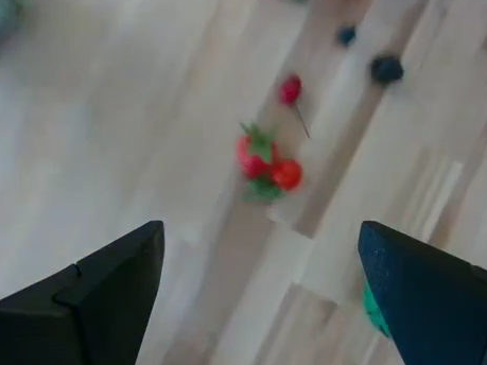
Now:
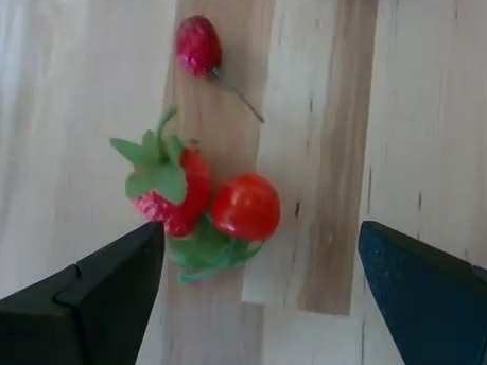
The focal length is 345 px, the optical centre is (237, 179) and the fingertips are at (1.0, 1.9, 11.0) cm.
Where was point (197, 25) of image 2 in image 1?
[296, 82]
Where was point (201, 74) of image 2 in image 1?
[287, 103]
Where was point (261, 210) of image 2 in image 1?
[292, 177]
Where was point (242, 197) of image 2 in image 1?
[287, 168]
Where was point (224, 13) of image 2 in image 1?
[307, 76]
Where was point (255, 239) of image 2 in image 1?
[284, 189]
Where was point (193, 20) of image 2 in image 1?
[292, 76]
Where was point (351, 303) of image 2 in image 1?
[316, 234]
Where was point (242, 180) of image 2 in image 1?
[289, 161]
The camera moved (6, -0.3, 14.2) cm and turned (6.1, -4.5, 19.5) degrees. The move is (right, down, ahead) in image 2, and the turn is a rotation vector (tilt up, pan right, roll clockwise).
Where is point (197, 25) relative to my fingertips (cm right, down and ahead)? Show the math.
In image 1: (296, 82)
Lens distortion: small
Corrected for the turn = (296, 82) rotated by (-6.1, 4.5, -19.5) degrees = (292, 101)
Shift in x = 292 - 197 = 95 px
Pixels from centre = 292 - 237 = 55 px
Depth = (focal length * move right - pixels from centre * move ahead) / shift = (345 * 6 - 55 * 14.2) / 95 = (2070 - 781) / 95 = 1289 / 95 = 13.6 cm
Right of the camera = (x - centre x) * depth / focal length = (197 - 237) * 13.6 / 345 = -1.6 cm
Down from the camera = (y - centre y) * depth / focal length = (25 - 179) * 13.6 / 345 = -6.1 cm
Offset = (right, down, depth) - fingertips = (-1.6, -6.1, 13.6) - (1.0, 1.9, 11.0) = (-2.6, -8.0, 2.6) cm
Would closing now pinch that exact spot? no
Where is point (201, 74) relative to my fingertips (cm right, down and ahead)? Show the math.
In image 1: (287, 103)
Lens distortion: small
Corrected for the turn = (287, 103) rotated by (-6.1, 4.5, -19.5) degrees = (291, 123)
Shift in x = 291 - 201 = 90 px
Pixels from centre = 291 - 237 = 54 px
Depth = (focal length * move right - pixels from centre * move ahead) / shift = (345 * 6 - 54 * 14.2) / 90 = (2070 - 766.8) / 90 = 1303.2 / 90 = 14.5 cm
Right of the camera = (x - centre x) * depth / focal length = (201 - 237) * 14.5 / 345 = -1.5 cm
Down from the camera = (y - centre y) * depth / focal length = (74 - 179) * 14.5 / 345 = -4.4 cm
Offset = (right, down, depth) - fingertips = (-1.5, -4.4, 14.5) - (1.0, 1.9, 11.0) = (-2.5, -6.3, 3.5) cm
Would closing now pinch that exact spot? no
